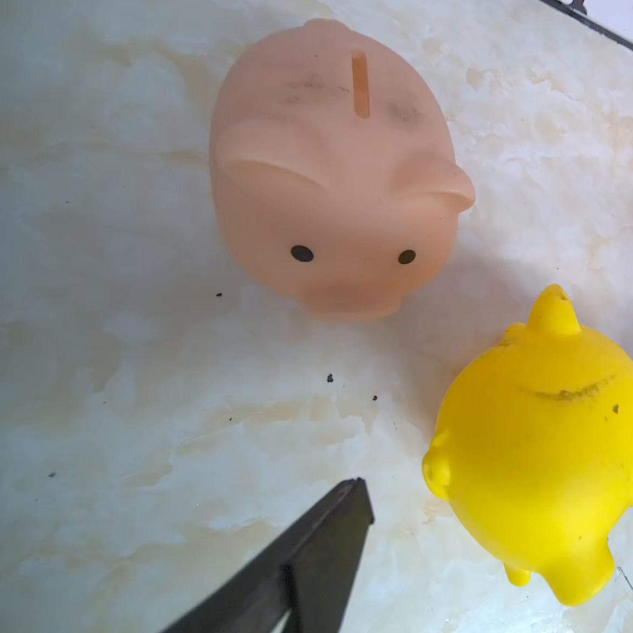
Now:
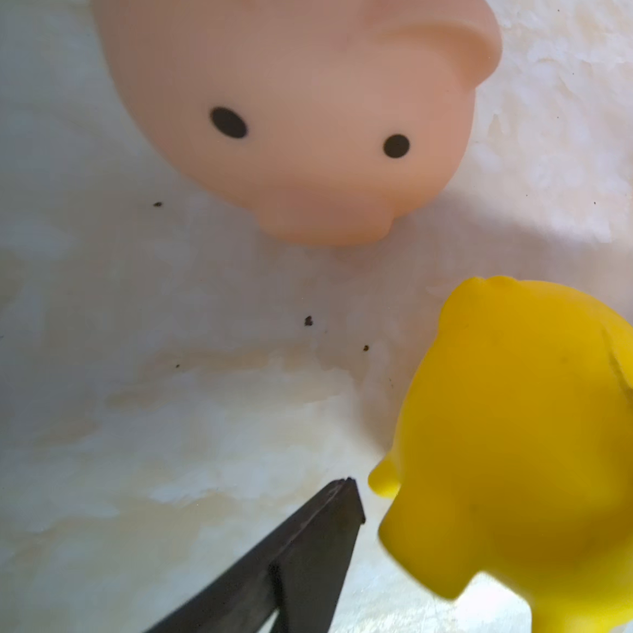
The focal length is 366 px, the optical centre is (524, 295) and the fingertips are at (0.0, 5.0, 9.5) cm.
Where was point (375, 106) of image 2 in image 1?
[394, 235]
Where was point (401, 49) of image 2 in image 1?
[409, 202]
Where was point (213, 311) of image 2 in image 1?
[258, 374]
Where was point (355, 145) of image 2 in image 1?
[380, 259]
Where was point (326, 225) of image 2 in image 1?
[353, 309]
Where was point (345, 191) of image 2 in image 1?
[368, 287]
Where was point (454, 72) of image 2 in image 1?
[445, 207]
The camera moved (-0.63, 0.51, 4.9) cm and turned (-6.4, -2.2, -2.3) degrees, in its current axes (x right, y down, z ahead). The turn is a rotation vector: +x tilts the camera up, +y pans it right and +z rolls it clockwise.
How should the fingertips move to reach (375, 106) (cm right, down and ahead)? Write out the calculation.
In image 1: (394, 235)
Lens distortion: small
Without the rotation = (394, 235) rotated by (6.4, 2.2, 2.3) degrees = (410, 188)
Disparity in y = 188 - 106 = 82 px
Pixels from centre = 188 - 295 = -107 px
Depth = (focal length · move down - pixels from centre · move ahead) / disparity = (366 · 0.51 - (-107) · 4.9) / 82 = (186.66 - (-524.3)) / 82 = 710.96 / 82 = 8.7 cm
Right of the camera ≈ -3.5 cm
Down from the camera ≈ -4.2 cm
From the fingertips = (right, down, depth) - fingertips = (-3.5, -4.2, 8.7) - (0.0, 5.0, 9.5) = (-3.5, -9.2, -0.8) cm
Would the fingertips close on that exact spot? no
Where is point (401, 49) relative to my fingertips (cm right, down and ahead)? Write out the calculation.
In image 1: (409, 202)
Lens distortion: small
Without the rotation = (409, 202) rotated by (6.4, 2.2, 2.3) degrees = (425, 154)
Disparity in y = 154 - 49 = 105 px
Pixels from centre = 154 - 295 = -141 px
Depth = (focal length · move down - pixels from centre · move ahead) / disparity = (366 · 0.51 - (-141) · 4.9) / 105 = (186.66 - (-690.9)) / 105 = 877.56 / 105 = 8.4 cm
Right of the camera ≈ -2.8 cm
Down from the camera ≈ -5.3 cm
From the fingertips = (right, down, depth) - fingertips = (-2.8, -5.3, 8.4) - (0.0, 5.0, 9.5) = (-2.8, -10.3, -1.1) cm
Would the fingertips close on that exact spot? no
